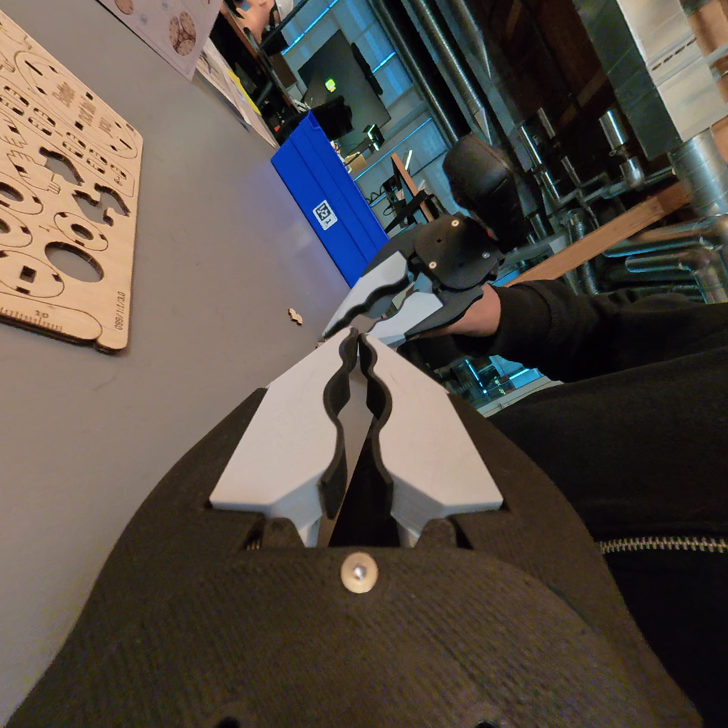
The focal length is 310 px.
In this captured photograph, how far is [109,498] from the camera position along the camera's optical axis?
0.091 meters

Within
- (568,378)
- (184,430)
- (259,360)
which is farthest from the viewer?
(568,378)

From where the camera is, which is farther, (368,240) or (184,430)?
(368,240)

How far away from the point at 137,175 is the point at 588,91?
4.495m

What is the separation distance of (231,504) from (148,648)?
0.024 meters

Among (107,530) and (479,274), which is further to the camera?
(479,274)

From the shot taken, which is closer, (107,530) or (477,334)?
(107,530)

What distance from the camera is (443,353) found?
2498 mm

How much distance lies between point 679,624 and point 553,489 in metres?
0.139

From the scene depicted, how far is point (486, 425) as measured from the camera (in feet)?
0.276

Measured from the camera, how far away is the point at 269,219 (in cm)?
36.0

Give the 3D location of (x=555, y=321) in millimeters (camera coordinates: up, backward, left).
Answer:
(47, -335, -209)

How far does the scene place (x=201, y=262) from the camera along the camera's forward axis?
19.5 cm

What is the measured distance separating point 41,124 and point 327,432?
19.2 centimetres

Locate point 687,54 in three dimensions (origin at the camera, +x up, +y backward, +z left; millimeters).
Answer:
(1857, -1832, -1944)

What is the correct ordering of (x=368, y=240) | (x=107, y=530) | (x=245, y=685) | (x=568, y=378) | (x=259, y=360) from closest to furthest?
(x=245, y=685) → (x=107, y=530) → (x=259, y=360) → (x=568, y=378) → (x=368, y=240)

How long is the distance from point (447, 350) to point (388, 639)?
2517 mm

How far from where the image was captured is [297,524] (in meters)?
0.068

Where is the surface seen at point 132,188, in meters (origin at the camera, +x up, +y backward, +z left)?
(0.097, -0.169, 0.127)

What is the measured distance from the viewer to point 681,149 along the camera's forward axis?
201.2 centimetres

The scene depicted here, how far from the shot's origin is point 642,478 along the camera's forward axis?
0.592ft

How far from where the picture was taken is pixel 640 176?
7.753 feet

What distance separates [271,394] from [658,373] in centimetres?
28.7
